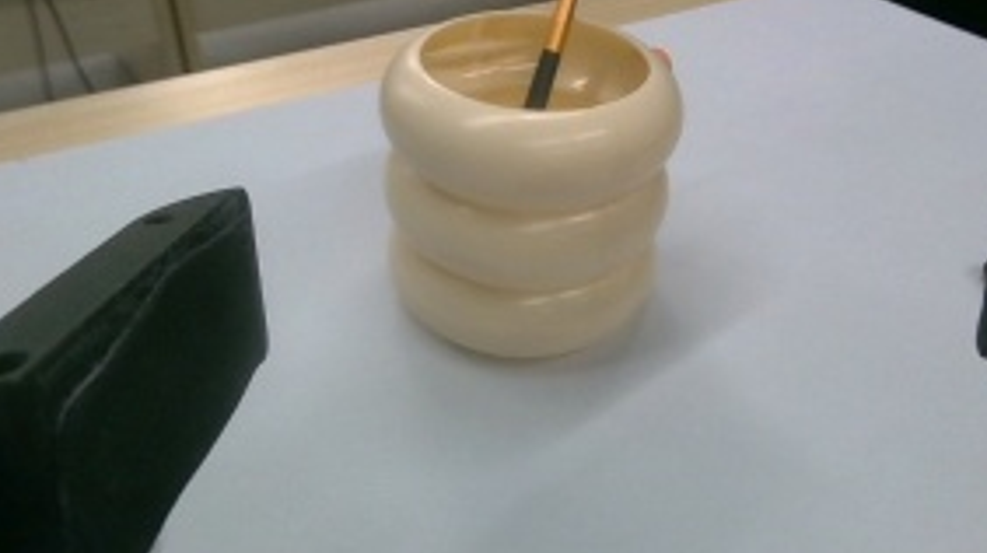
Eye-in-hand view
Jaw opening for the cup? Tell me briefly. The cup: about 9.6 centimeters.
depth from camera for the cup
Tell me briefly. 22.7 centimeters.
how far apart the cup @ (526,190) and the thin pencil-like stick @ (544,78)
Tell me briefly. About 6.4 centimeters apart.
